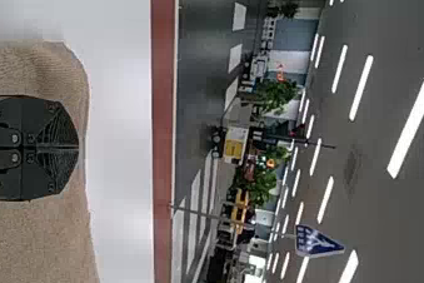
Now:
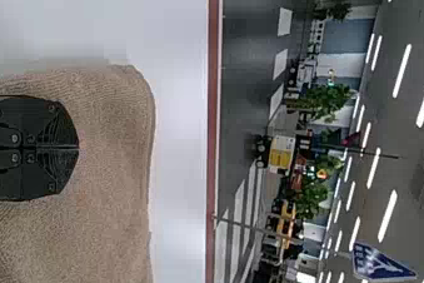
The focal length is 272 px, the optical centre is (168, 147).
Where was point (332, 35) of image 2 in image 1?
[282, 33]
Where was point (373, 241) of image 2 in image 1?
[313, 222]
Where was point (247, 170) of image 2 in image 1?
[203, 160]
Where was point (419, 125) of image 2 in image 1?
[352, 118]
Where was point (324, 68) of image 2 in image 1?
[275, 63]
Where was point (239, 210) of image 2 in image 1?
[196, 200]
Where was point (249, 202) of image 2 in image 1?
[205, 191]
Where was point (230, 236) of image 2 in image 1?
[187, 224]
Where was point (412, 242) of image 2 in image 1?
[343, 221]
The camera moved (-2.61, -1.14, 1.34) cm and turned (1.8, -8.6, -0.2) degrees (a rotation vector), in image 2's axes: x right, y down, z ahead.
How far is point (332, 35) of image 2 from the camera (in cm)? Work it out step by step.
Same point in image 1: (282, 33)
Lens distortion: small
Corrected for the turn = (282, 33) rotated by (-1.8, 8.6, 0.2) degrees = (332, 35)
Disparity in x = 332 - 332 = 0 px, too small to triangulate
Estimated depth: about 1291.6 cm
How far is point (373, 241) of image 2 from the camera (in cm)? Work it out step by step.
Same point in image 1: (313, 222)
Lens distortion: small
Corrected for the turn = (313, 222) rotated by (-1.8, 8.6, 0.2) degrees = (372, 240)
Disparity in x = 372 - 373 = -1 px, too small to triangulate
Estimated depth: about 659.1 cm
